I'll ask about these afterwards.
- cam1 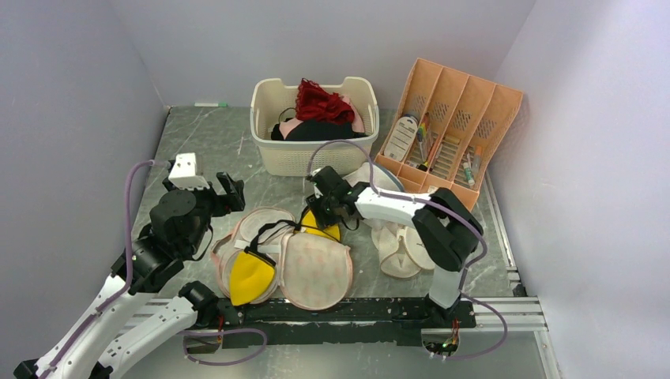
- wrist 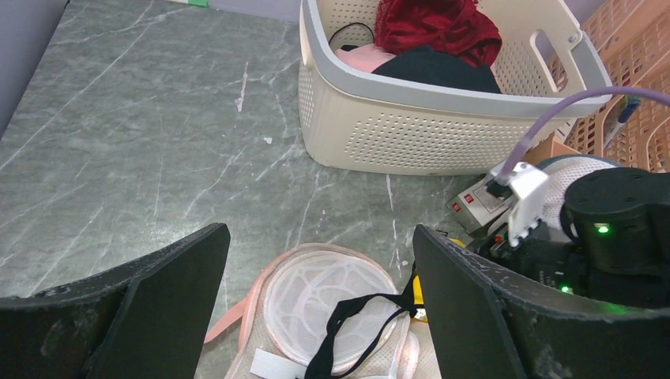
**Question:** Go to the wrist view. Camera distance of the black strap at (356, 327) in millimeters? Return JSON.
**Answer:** {"estimate_mm": 358}

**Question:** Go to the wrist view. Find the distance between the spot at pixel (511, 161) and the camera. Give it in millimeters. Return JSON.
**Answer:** {"estimate_mm": 327}

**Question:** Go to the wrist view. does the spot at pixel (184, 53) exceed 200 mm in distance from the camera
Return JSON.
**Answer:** {"estimate": true}

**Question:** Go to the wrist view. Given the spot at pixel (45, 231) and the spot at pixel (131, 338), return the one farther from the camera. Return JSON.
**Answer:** {"estimate": "spot at pixel (45, 231)"}

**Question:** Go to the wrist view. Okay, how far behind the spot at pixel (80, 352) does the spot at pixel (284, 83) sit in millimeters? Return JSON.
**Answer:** {"estimate_mm": 490}

